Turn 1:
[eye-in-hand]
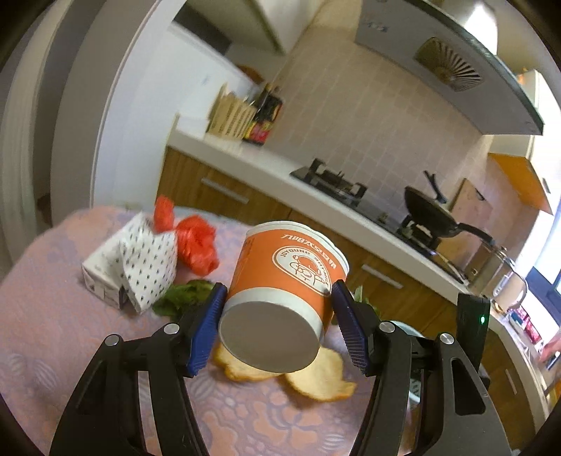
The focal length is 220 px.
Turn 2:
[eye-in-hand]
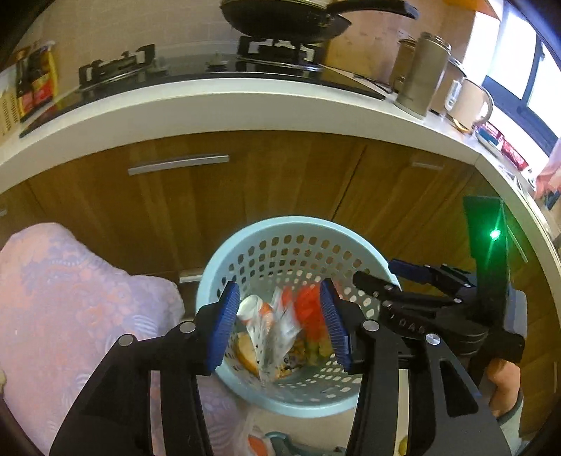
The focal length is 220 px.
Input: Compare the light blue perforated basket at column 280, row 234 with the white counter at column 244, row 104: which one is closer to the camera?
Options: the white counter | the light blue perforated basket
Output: the white counter
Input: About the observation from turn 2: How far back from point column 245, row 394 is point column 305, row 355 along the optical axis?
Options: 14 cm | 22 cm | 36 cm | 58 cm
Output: 22 cm
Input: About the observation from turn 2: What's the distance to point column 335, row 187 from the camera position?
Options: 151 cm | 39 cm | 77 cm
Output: 39 cm
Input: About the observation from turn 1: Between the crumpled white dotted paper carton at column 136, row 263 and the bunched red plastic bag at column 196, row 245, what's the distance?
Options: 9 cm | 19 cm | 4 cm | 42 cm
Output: 9 cm
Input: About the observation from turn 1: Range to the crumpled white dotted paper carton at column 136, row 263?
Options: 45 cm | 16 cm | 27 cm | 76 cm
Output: 16 cm
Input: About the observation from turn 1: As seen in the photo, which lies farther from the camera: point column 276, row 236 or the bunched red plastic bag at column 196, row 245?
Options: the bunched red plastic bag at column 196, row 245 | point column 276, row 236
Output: the bunched red plastic bag at column 196, row 245
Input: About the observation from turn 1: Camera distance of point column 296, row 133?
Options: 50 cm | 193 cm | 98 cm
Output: 98 cm
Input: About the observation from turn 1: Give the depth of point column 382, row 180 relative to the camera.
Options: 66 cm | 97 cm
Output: 97 cm
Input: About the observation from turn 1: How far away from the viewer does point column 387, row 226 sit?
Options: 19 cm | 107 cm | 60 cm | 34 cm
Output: 60 cm
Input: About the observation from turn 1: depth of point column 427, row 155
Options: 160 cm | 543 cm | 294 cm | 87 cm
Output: 87 cm
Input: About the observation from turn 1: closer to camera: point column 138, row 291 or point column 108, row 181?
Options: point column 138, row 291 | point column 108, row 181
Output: point column 138, row 291
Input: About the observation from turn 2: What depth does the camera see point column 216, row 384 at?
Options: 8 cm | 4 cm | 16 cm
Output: 16 cm
